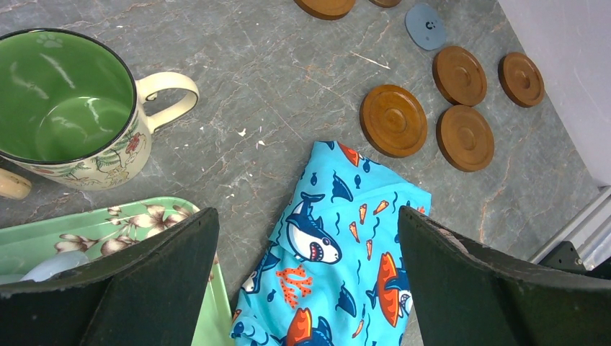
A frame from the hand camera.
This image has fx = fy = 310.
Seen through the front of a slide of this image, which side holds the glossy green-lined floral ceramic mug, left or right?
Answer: Left.
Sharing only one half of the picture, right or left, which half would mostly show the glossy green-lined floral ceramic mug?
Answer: Left.
